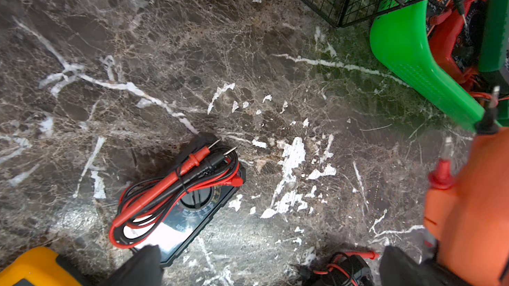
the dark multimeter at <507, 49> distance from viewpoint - 28.6 cm
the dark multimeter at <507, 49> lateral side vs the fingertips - Right
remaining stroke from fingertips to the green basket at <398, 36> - 21.2 cm
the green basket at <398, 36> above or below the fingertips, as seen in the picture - Above
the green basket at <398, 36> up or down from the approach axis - Up
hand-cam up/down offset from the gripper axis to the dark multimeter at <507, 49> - 4.0 cm up
